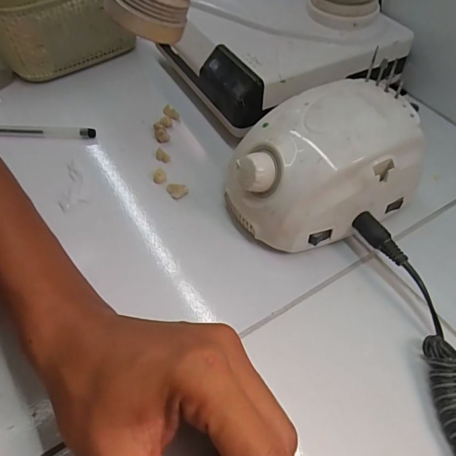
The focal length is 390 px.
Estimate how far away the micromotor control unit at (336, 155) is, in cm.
30.7
